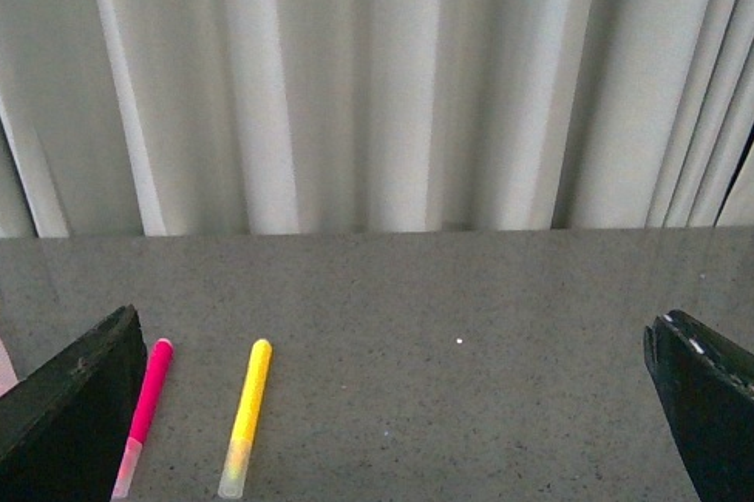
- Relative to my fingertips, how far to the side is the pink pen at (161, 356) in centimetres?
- 14.9 cm to the left.
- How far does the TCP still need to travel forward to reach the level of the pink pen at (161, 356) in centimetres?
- 28.4 cm.
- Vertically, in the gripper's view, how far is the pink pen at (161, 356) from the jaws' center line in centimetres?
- 29.4 cm down.
